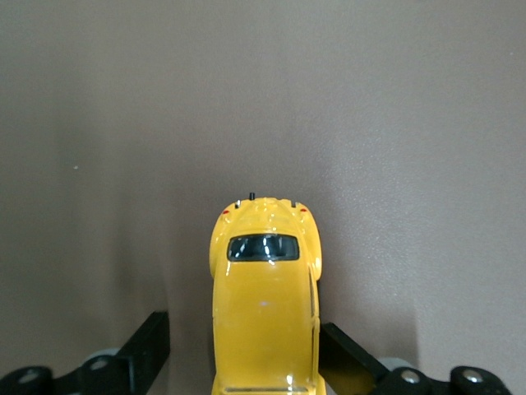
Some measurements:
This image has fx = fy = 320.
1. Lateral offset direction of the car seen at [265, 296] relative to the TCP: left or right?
right
